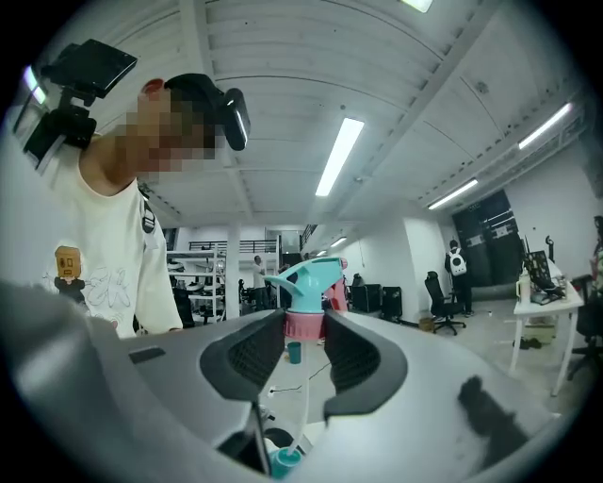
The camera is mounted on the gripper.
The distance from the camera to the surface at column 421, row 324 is 213 cm.
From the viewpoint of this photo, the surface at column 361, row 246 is 462 cm away.
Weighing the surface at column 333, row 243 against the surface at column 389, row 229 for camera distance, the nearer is the surface at column 389, row 229.
